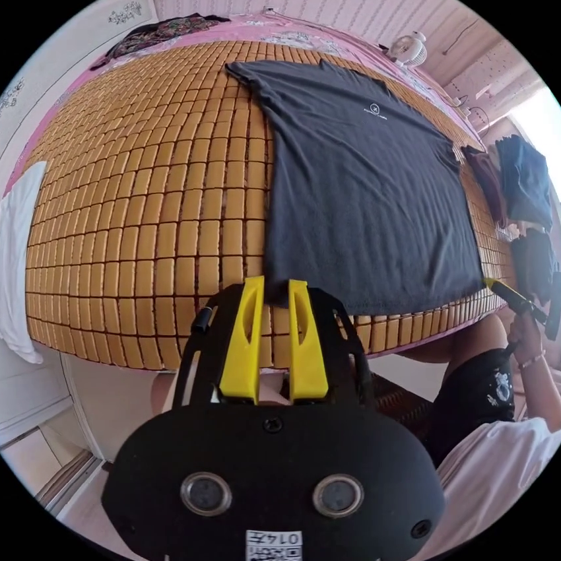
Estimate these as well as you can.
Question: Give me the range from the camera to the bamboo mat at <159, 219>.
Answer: Depth: 19.2 centimeters.

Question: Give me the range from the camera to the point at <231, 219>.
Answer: Depth: 20.6 centimeters.

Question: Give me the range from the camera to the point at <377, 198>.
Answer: Depth: 24.7 centimeters.

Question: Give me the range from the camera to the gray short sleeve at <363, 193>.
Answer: Depth: 24.3 centimeters.

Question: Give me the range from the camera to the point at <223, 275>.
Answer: Depth: 19.6 centimeters.

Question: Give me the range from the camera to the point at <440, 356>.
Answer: Depth: 44.0 centimeters.

